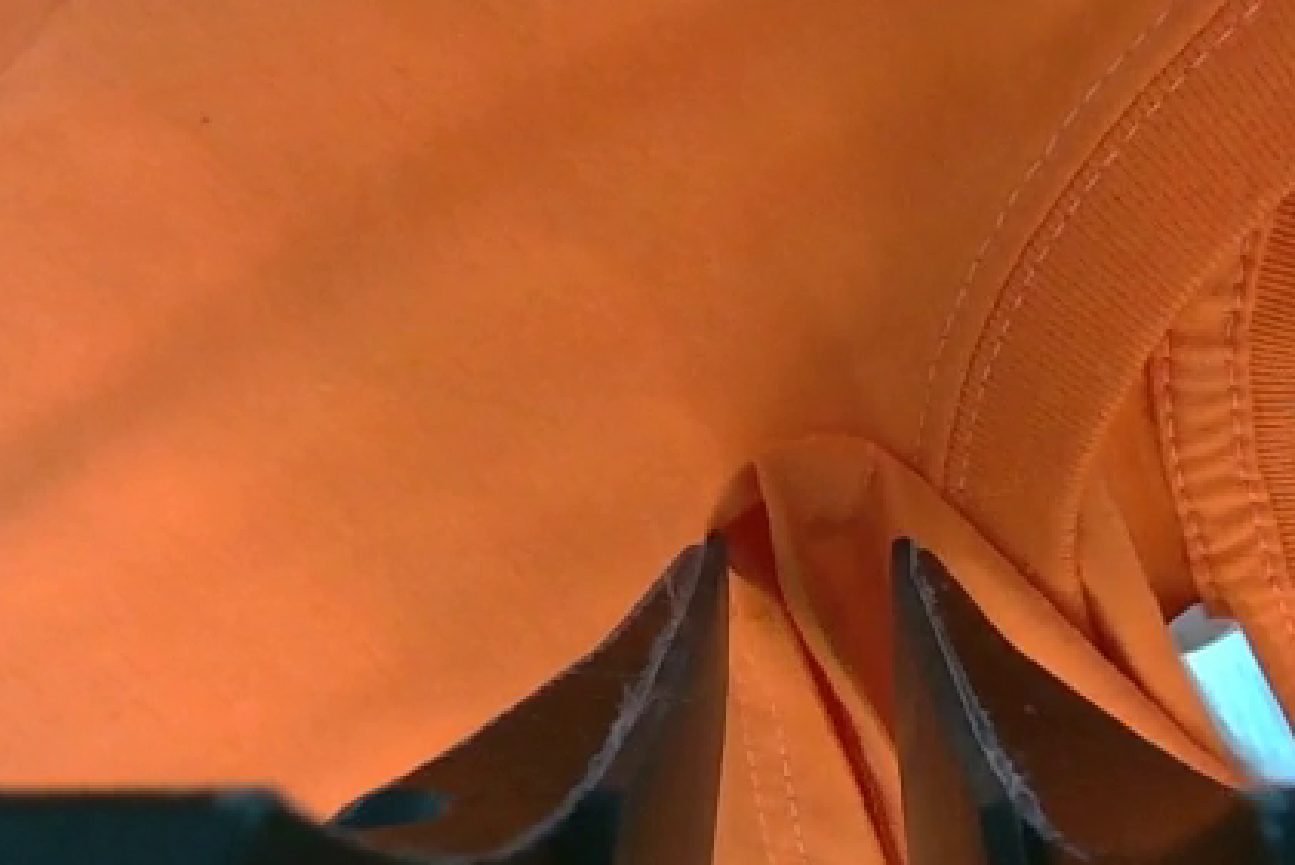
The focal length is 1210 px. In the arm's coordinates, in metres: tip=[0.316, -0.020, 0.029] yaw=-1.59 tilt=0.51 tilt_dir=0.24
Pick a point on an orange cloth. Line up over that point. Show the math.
Orange cloth: at (462, 136)
Going straight down, the gripper lands at: (818, 536)
Offset right in the picture: about -0.044 m
Offset up in the picture: about 0.051 m
Picture right, in the arm's axes = (cos(yaw), sin(yaw)) = (cos(-1.59), sin(-1.59)) = (-0.019, -1.000)
Picture up, in the arm's axes = (-sin(yaw), cos(yaw)) = (1.000, -0.019)
Move = offset right * picture right + offset up * picture up = -0.044 * (-0.019, -1.000) + 0.051 * (1.000, -0.019) = (0.052, 0.043) m
New position = tip + move = (0.316, -0.020) + (0.052, 0.043) = (0.368, 0.023) m
Length of the move = sqrt(0.052^2 + 0.043^2) = 0.067 m
Lined up before the move (within 0.02 m)? 0.067 >= 0.02, so no
